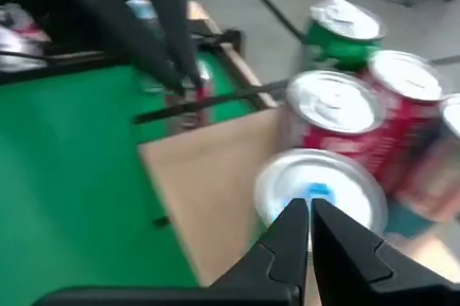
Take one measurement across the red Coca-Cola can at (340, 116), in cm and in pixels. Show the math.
True span ≈ 5.5 cm
Endpoints: (285, 103), (378, 126)
Apparent span = sqrt((378 - 285)^2 + (126 - 103)^2) = 96 px
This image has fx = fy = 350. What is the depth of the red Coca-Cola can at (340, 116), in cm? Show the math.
Depth = focal length * true span / apparent span = 350 * 5.5 / 96 = 20.1 cm
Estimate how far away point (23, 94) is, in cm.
50.9
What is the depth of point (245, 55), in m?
1.990
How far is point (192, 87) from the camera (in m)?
0.108
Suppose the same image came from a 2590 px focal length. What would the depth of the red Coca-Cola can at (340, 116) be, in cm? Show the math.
Depth = focal length * true span / apparent span = 2590 * 5.5 / 96 = 148.4 cm
